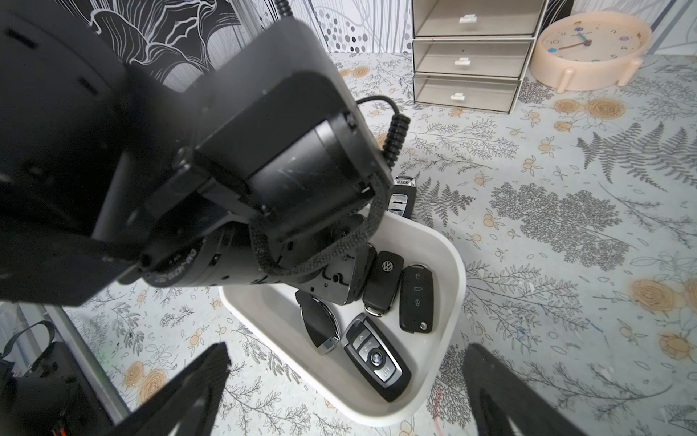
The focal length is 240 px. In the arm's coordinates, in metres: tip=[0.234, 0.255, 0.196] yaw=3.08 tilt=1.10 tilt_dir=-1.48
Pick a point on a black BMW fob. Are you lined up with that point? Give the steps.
Black BMW fob: at (376, 362)
Going straight down, the gripper lands at: (394, 384)
Gap right in the image ~ -0.015 m
Gap up in the image ~ 0.017 m
Image right, in the arm's axes = (cos(yaw), sin(yaw)) = (cos(3.08), sin(3.08)) = (-0.998, 0.062)
Image up, in the arm's axes = (-sin(yaw), cos(yaw)) = (-0.062, -0.998)
Move = gap right * image right + gap up * image up = -0.015 * (-0.998, 0.062) + 0.017 * (-0.062, -0.998) = (0.014, -0.018) m
Target = tip + move = (0.234, 0.255) + (0.014, -0.018) = (0.248, 0.237) m
Length of the move = sqrt(0.014**2 + (-0.018)**2) = 0.023 m
Lined up (within 0.02 m)? 0.023 >= 0.02, so no
